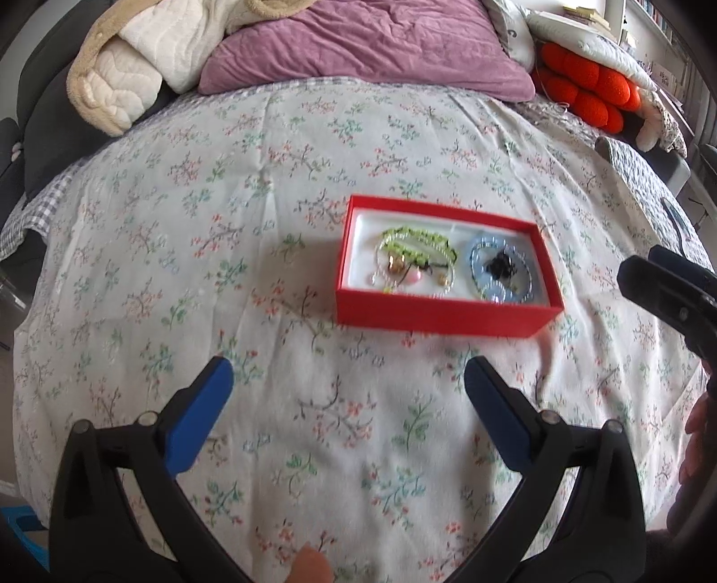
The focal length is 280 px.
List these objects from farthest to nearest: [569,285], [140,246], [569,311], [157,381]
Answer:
[140,246] > [569,285] > [569,311] > [157,381]

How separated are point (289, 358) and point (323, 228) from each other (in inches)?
5.16

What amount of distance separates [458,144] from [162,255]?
404mm

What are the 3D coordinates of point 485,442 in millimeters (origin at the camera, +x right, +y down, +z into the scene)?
(103, 119, 160)

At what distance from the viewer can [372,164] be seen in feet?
1.025

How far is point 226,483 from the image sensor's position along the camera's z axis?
0.146 metres

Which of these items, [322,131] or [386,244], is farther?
[322,131]

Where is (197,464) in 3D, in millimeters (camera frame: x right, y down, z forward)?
(-111, 135, 149)

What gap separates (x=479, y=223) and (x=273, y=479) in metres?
0.264

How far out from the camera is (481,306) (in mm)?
170

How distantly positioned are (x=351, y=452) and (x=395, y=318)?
0.103 metres

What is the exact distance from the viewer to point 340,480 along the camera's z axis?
0.154m

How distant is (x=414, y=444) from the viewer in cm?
16.9

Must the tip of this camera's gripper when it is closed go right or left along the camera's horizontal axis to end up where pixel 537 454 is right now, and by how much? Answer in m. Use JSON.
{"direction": "right", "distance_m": 0.053}

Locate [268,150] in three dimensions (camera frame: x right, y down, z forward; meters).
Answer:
(-0.100, -0.167, 0.313)

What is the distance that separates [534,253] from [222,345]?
11.06 inches

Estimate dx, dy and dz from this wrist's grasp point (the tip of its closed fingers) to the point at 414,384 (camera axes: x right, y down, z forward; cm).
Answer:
(5.0, 4.0, 5.8)

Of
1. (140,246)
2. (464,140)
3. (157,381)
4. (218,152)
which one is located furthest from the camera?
(464,140)

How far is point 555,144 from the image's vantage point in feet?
1.183

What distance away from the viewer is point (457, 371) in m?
0.192

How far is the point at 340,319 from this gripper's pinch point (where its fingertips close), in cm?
7.8

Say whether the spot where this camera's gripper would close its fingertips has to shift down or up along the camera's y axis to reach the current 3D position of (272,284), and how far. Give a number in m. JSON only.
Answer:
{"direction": "up", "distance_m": 0.033}

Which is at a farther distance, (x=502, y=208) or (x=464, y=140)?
(x=464, y=140)

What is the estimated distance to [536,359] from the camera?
194mm

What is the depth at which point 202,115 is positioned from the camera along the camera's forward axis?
14.07 inches

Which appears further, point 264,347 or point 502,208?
point 502,208

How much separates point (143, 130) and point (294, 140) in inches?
14.80
